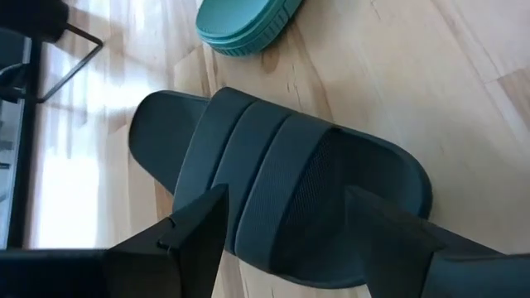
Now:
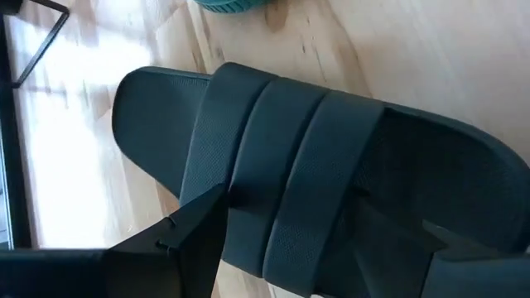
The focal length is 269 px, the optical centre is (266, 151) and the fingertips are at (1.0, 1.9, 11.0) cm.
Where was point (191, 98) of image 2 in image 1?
[195, 115]
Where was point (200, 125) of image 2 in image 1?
[196, 136]
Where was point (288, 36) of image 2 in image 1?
[277, 77]
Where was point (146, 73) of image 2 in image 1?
[163, 95]
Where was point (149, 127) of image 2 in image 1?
[158, 138]
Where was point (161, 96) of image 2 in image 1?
[173, 113]
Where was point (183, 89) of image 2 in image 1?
[191, 109]
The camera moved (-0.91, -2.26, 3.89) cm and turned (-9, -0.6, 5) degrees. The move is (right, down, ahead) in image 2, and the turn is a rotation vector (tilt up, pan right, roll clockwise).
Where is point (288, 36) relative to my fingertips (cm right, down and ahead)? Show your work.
In image 1: (277, 77)
Lens distortion: small
Without the rotation = (277, 77) rotated by (9, 0.6, -5) degrees = (272, 28)
Disparity in x = 272 - 288 = -16 px
Pixels from centre = 272 - 266 = 6 px
Depth = (focal length × move right - pixels from centre × move ahead) / disparity = (269 × (-0.91) - 6 × 3.89) / (-16) = (-244.79 - 23.34) / (-16) = -268.13 / (-16) = 16.8 cm
Right of the camera = (x - centre x) × depth / focal length = (288 - 266) × 16.8 / 269 = 1.4 cm
Down from the camera = (y - centre y) × depth / focal length = (36 - 151) × 16.8 / 269 = -7.2 cm
Offset = (right, down, depth) - fingertips = (1.4, -7.2, 16.8) - (1.0, 1.9, 11.0) = (0.4, -9.1, 5.8) cm
Would closing now pinch that exact spot? no
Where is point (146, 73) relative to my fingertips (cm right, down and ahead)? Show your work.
In image 1: (163, 95)
Lens distortion: small
Without the rotation = (163, 95) rotated by (9, 0.6, -5) degrees = (155, 59)
Disparity in y = 59 - 73 = -14 px
Pixels from centre = 59 - 151 = -92 px
Depth = (focal length × move down - pixels from centre × move ahead) / disparity = (269 × (-2.26) - (-92) × 3.89) / (-14) = (-607.94 - (-357.88)) / (-14) = -250.06 / (-14) = 17.9 cm
Right of the camera ≈ -8.1 cm
Down from the camera ≈ -5.3 cm
Offset = (right, down, depth) - fingertips = (-8.1, -5.3, 17.9) - (1.0, 1.9, 11.0) = (-9.1, -7.2, 6.9) cm
Would closing now pinch that exact spot? no
